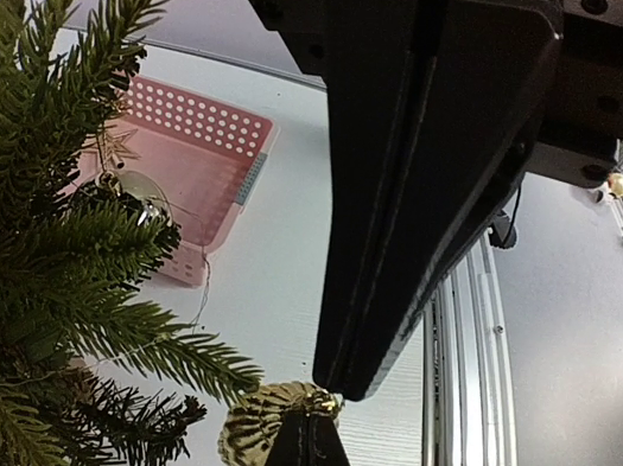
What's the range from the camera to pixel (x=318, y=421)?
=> 3.3 inches
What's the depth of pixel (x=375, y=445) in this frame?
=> 14.1 inches
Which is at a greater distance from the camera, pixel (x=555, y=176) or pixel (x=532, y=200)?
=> pixel (x=532, y=200)
